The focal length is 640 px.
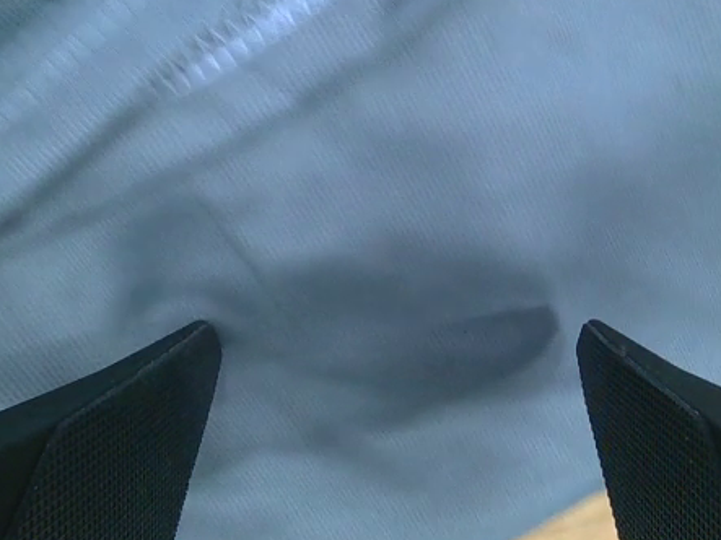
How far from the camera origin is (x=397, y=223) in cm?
15.8

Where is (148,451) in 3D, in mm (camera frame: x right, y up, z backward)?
(-37, -32, -117)

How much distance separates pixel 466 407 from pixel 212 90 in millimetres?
105

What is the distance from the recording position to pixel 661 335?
179mm

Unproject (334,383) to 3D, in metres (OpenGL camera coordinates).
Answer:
(-0.006, -0.029, -0.169)

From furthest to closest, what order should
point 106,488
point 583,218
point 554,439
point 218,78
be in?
point 554,439
point 583,218
point 218,78
point 106,488

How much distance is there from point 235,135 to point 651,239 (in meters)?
0.113

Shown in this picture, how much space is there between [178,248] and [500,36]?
9.1 centimetres

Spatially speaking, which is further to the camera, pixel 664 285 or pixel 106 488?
pixel 664 285

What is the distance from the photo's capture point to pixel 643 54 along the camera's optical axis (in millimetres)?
153

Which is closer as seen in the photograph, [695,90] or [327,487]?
[695,90]

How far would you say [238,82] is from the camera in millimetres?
143

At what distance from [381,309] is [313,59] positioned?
2.49 inches

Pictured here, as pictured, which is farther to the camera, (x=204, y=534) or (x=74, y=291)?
(x=204, y=534)

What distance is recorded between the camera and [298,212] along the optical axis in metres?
0.154

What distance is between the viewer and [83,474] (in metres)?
0.096

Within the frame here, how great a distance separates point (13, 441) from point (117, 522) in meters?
0.029

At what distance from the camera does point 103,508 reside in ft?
0.333

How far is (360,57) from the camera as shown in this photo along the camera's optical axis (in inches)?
5.69

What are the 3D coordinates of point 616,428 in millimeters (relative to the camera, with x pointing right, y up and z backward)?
(49, -30, -119)

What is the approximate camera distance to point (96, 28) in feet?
0.447

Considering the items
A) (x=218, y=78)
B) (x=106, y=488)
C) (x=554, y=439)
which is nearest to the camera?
(x=106, y=488)
